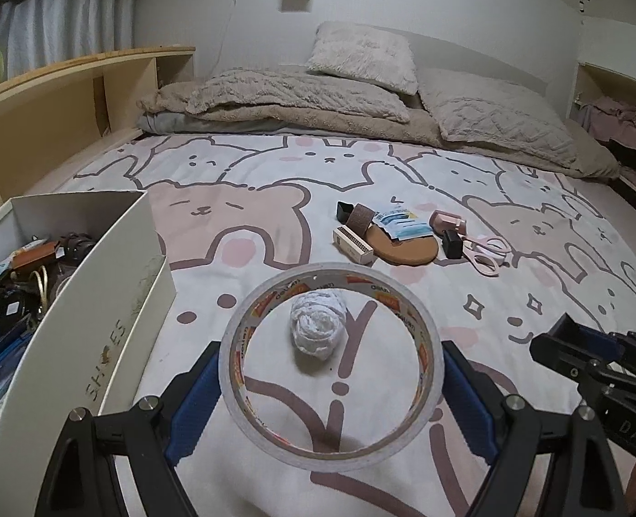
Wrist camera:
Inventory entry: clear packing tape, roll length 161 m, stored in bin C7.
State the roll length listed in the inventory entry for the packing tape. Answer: The listed roll length is 161 m.
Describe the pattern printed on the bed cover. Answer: Cartoon animal faces
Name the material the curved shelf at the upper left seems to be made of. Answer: Wood
Identify the one closer to the camera: the tape roll seen at column 332, row 367 or the spot at column 328, row 157. Answer: tape roll seen at column 332, row 367
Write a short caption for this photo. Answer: Robot gripper above a cluttered bed
